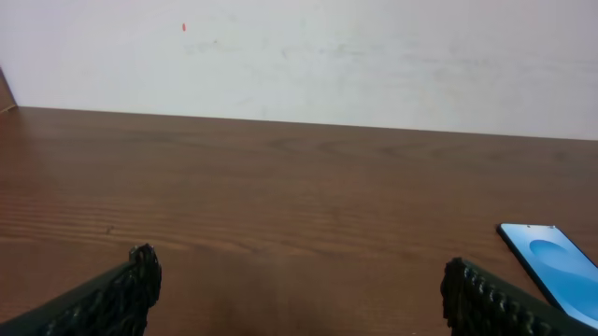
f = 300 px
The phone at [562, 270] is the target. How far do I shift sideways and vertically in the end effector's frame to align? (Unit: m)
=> 0.272 metres to the right, 0.160 metres down
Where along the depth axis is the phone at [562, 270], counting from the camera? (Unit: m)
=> 0.312 metres
